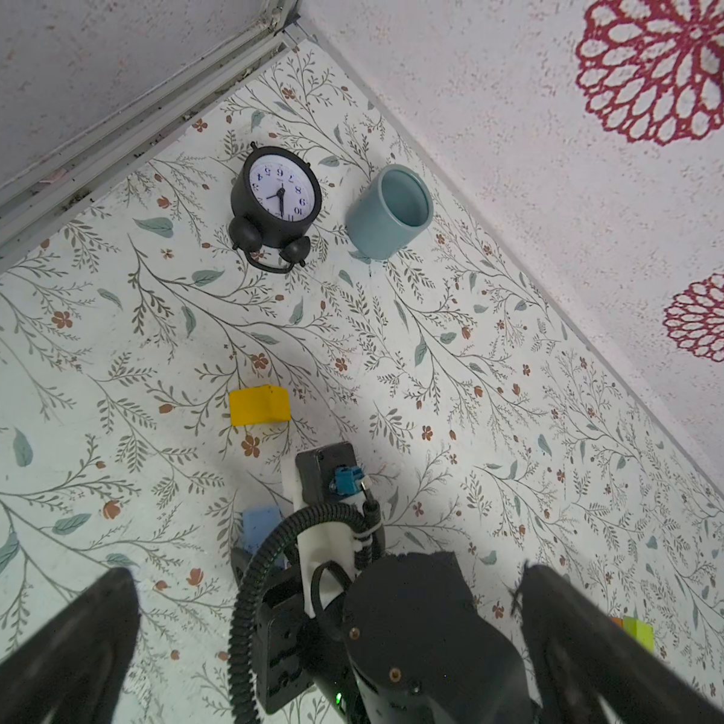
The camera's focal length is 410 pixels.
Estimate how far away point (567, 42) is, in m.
0.463
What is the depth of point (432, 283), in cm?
53.6
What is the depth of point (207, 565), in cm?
32.9
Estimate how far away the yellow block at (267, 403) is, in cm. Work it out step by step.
True size ≈ 5.3 cm
Edges: (230, 409), (289, 401)
Size in pixels = sqrt((289 - 230)^2 + (409 - 401)^2) = 60 px
Depth = focal length * true size / size in pixels = 410 * 5.3 / 60 = 36.2 cm
